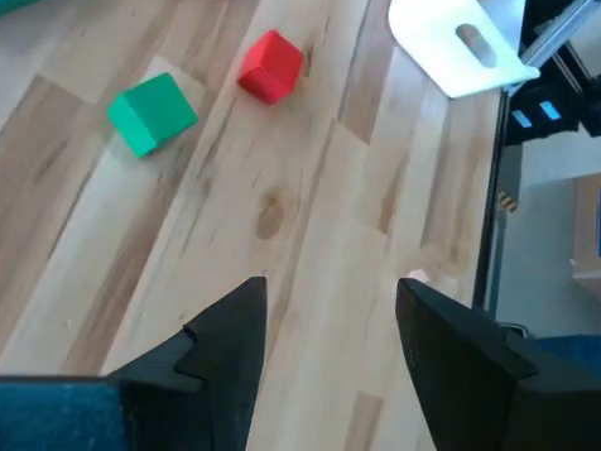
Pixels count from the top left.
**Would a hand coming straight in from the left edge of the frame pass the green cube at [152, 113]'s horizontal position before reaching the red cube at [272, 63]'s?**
Yes.

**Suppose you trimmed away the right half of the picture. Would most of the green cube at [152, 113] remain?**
Yes.

